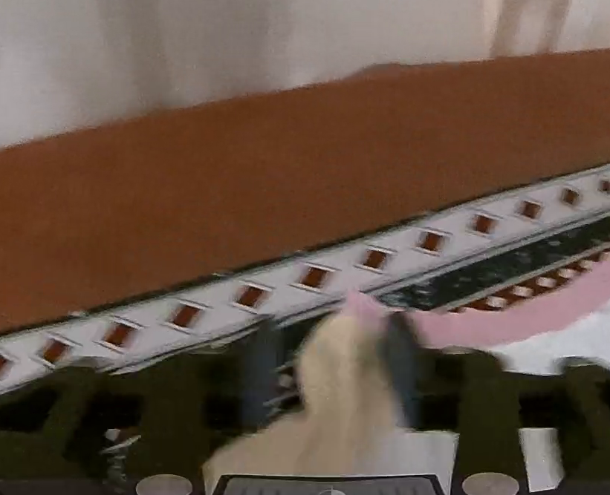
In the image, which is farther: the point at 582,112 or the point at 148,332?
the point at 582,112

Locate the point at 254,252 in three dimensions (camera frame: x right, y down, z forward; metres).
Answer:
(-0.017, 0.002, 0.189)

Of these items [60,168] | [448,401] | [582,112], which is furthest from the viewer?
[582,112]

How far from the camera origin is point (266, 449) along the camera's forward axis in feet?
0.476

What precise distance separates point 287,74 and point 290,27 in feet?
0.082

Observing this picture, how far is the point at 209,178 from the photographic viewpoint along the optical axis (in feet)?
0.687

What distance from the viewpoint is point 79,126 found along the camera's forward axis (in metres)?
0.236

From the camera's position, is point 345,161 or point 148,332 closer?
point 148,332

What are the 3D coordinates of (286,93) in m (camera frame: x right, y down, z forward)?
(-0.008, -0.068, 0.243)

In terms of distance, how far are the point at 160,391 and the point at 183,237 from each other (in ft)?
0.353

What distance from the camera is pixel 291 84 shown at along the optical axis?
0.258 metres

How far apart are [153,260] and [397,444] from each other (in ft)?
0.323

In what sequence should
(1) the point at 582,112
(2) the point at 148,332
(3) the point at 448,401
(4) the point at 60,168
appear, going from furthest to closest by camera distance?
1. (1) the point at 582,112
2. (4) the point at 60,168
3. (2) the point at 148,332
4. (3) the point at 448,401

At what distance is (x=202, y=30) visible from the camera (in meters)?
0.220

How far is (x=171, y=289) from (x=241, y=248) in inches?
1.10

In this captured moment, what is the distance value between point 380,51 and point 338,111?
0.050 m

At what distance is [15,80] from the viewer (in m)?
0.208

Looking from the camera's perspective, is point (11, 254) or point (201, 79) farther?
point (201, 79)

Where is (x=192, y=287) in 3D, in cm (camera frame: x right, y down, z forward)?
(-3.6, 1.3, 17.9)

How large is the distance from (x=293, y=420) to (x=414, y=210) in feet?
0.304

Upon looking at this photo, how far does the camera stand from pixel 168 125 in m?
0.228

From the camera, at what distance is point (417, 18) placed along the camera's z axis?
253 millimetres

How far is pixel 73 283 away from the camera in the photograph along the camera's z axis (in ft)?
0.582
